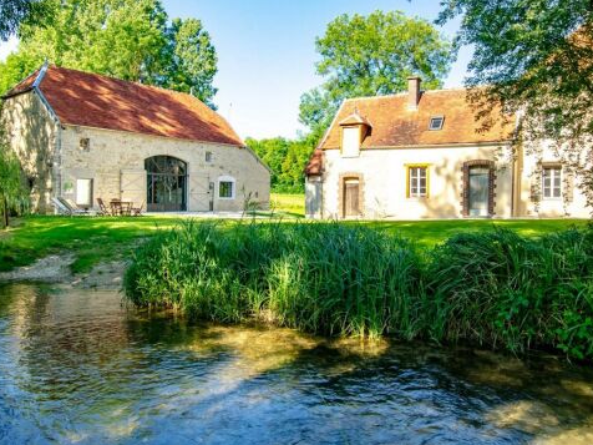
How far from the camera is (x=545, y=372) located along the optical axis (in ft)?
18.5

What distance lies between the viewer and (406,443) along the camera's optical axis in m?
4.11

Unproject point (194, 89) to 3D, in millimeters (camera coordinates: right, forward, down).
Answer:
(-7674, 41857, -10125)

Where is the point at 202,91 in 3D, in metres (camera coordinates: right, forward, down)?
(-7.15, 42.13, -10.00)

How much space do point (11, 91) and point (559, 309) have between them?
2651 cm

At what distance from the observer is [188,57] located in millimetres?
41775

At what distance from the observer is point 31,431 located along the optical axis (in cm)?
427

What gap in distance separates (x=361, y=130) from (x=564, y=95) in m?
15.7

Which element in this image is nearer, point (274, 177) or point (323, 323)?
point (323, 323)

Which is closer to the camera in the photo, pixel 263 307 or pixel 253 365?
pixel 253 365

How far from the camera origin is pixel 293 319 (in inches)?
291

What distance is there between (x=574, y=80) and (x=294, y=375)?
21.7 feet

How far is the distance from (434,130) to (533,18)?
49.6ft

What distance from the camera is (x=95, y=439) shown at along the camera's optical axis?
4146 millimetres

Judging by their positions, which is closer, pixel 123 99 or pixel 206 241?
pixel 206 241

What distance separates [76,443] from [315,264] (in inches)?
157

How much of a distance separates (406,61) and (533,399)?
37.2 meters

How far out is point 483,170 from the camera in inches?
868

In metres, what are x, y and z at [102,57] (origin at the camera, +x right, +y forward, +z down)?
(-12.39, 35.50, -10.55)

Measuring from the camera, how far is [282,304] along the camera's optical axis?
7.45m

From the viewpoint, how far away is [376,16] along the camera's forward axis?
128 feet

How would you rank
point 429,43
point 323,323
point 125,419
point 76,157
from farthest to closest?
point 429,43, point 76,157, point 323,323, point 125,419

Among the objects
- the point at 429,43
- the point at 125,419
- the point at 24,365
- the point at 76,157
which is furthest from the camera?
the point at 429,43
